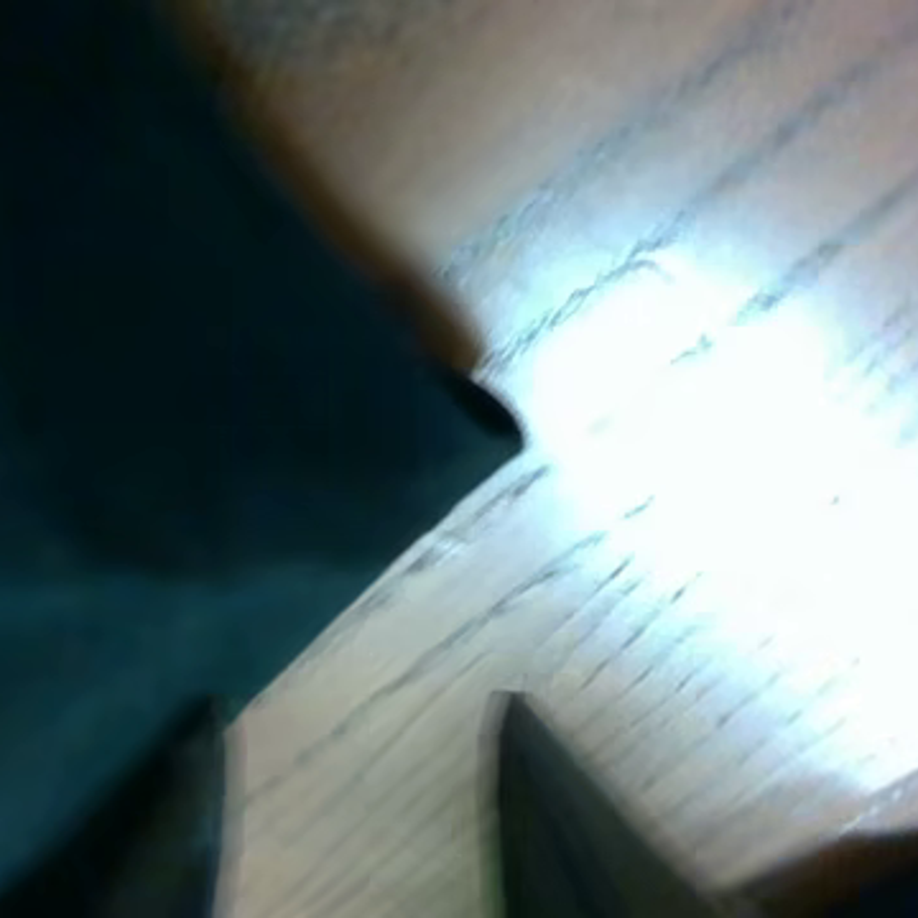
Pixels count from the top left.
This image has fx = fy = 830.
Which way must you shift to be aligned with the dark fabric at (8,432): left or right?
To reach the dark fabric at (8,432), the hand has to go left.
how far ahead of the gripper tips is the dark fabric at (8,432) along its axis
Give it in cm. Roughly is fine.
The forward distance from the fingertips along the gripper's axis to the dark fabric at (8,432) is 3 centimetres.
